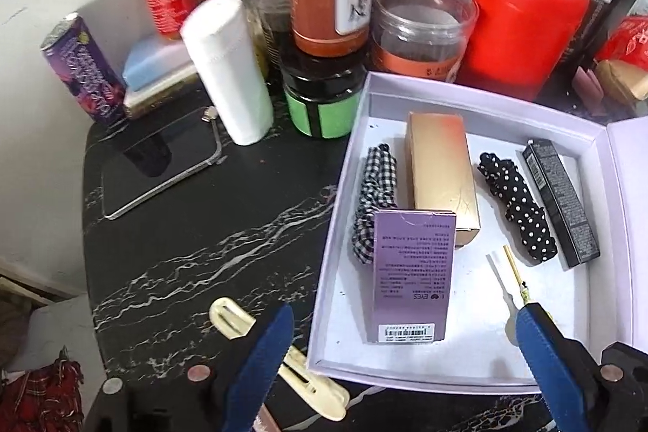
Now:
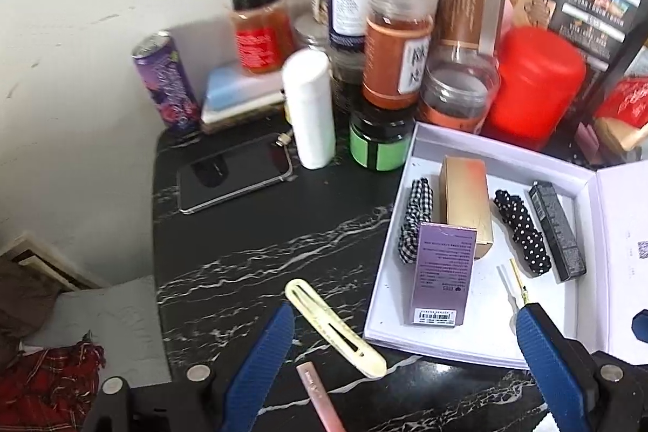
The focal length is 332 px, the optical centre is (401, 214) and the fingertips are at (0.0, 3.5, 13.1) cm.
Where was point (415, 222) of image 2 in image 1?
[372, 205]
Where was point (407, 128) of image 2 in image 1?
[356, 79]
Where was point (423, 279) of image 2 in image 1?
[385, 288]
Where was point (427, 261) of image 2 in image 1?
[388, 263]
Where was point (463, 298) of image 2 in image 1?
[442, 307]
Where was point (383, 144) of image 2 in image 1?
[326, 104]
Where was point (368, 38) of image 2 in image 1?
out of view
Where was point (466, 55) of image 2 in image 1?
out of view
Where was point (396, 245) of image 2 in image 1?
[351, 238]
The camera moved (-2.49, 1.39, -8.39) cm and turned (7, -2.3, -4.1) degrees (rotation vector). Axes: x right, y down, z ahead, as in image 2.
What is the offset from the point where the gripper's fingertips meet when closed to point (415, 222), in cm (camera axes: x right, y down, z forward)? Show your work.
In image 1: (372, 205)
Lens distortion: small
With the camera's turn undone = (372, 205) rotated by (-7, 2.3, 4.1) degrees = (385, 244)
Shift in x = 385 − 415 = -30 px
Pixels from centre = 385 − 401 = -16 px
Depth = (focal length × move right − pixels from centre × move ahead) / shift = (332 × (-2.49) − (-16) × (-8.39)) / (-30) = (-826.68 − 134.24) / (-30) = -960.92 / (-30) = 32.0 cm
Right of the camera = (x − centre x) × depth / focal length = (415 − 401) × 32.0 / 332 = 1.3 cm
Down from the camera = (y − centre y) × depth / focal length = (222 − 214) × 32.0 / 332 = 0.8 cm
Offset = (right, down, depth) − fingertips = (1.3, 0.8, 32.0) − (0.0, 3.5, 13.1) = (1.3, -2.7, 18.9) cm
Between the fingers? no
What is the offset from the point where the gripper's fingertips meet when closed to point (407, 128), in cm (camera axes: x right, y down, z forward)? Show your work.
In image 1: (356, 79)
Lens distortion: too large to triangulate
Estimated depth ≈ 33.3 cm
Right of the camera ≈ 0.6 cm
Down from the camera ≈ -8.8 cm
Offset = (right, down, depth) − fingertips = (0.6, -8.8, 33.3) − (0.0, 3.5, 13.1) = (0.6, -12.3, 20.2) cm
Between the fingers? no
